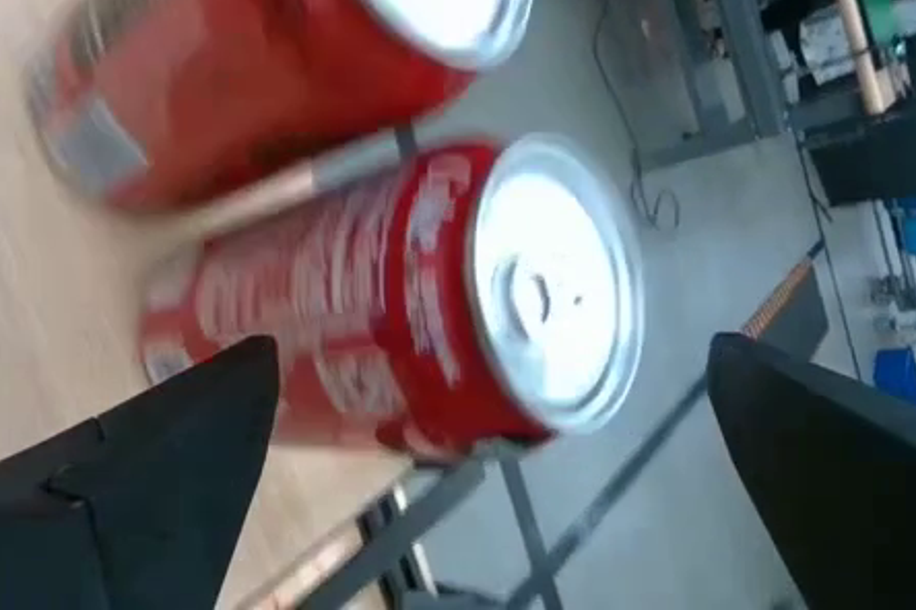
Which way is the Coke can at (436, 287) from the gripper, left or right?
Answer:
Left.
